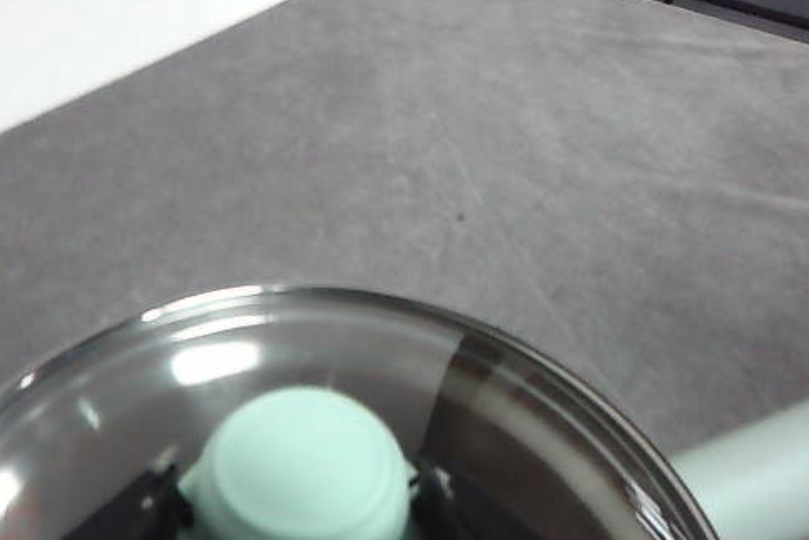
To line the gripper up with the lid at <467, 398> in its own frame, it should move 4.3 cm right and 2.0 cm down.
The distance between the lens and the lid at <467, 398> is 19.5 cm.
